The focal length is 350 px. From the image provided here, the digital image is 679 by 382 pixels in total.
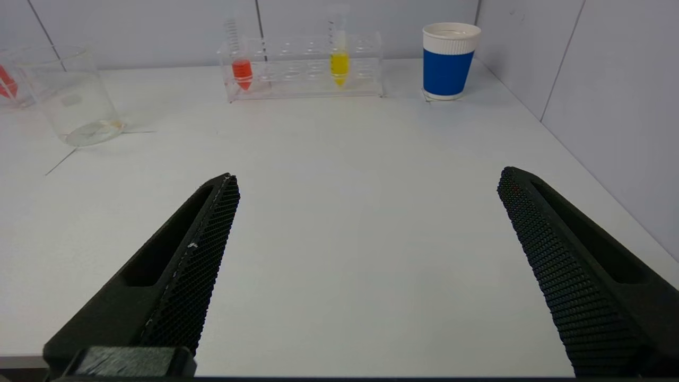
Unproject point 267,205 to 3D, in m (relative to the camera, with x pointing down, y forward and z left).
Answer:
(0.009, 0.334, 0.073)

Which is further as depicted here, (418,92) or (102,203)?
(418,92)

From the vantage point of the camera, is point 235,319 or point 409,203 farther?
point 409,203

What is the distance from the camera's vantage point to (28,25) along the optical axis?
626mm

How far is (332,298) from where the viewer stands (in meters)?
0.25

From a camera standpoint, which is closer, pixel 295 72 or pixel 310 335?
pixel 310 335

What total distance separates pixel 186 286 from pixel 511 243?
270 mm

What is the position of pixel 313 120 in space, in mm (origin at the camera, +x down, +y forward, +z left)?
(-101, 467, 39)

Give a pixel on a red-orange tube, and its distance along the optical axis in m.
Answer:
(242, 71), 0.511 m

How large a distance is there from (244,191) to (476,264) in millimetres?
228

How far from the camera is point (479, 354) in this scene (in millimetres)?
214

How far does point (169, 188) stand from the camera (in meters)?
0.36

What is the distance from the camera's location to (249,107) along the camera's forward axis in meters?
0.51

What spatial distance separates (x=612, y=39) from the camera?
32.0 cm

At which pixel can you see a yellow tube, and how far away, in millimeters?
(340, 64), 496 millimeters

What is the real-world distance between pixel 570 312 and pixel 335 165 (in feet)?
1.02

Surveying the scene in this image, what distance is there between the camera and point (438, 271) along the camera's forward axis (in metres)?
0.27

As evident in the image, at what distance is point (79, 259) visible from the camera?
288mm

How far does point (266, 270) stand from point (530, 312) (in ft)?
0.64
